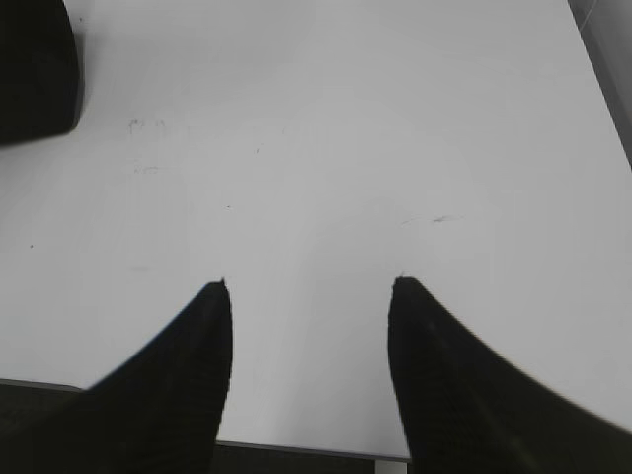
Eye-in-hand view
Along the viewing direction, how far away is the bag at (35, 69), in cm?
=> 40.0 centimetres.
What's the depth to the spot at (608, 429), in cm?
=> 6.4 centimetres.
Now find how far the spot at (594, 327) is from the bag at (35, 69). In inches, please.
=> 18.6 inches.
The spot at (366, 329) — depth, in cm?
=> 33.7 centimetres.
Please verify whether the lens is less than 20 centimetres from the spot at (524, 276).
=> No.
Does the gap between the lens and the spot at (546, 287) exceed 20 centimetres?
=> Yes.
